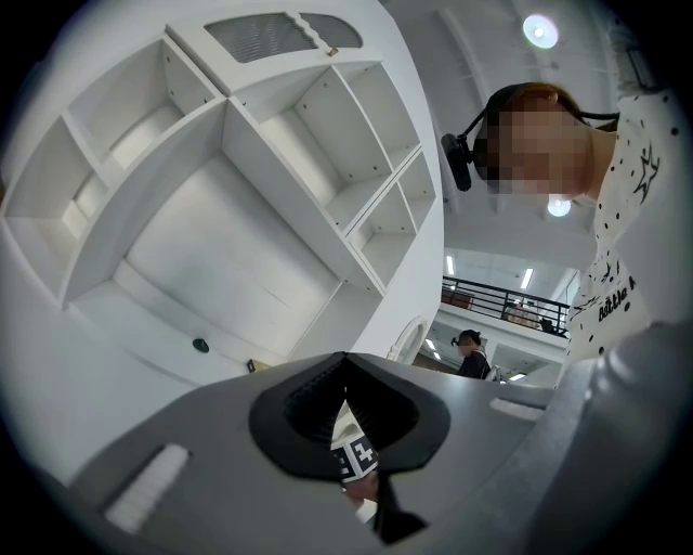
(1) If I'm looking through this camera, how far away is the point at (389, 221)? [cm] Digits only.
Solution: 69.9
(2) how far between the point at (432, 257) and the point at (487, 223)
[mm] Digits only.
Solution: 3794
